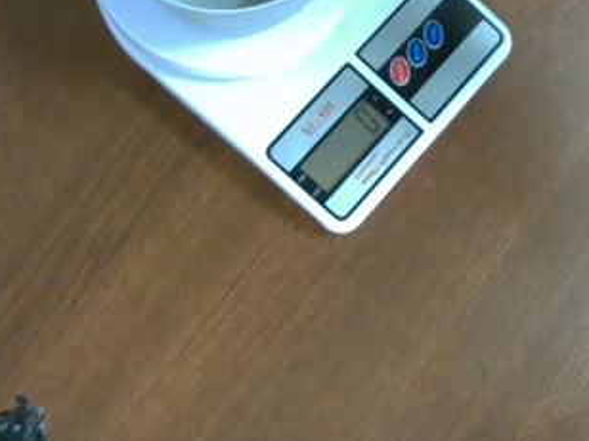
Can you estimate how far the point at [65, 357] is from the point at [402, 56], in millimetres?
They're about 241 millimetres apart.
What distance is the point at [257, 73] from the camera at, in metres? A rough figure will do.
0.33 metres, roughly.
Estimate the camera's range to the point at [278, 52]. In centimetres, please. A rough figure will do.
It's about 32 centimetres away.
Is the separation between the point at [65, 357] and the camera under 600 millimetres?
yes
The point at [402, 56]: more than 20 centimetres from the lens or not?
yes
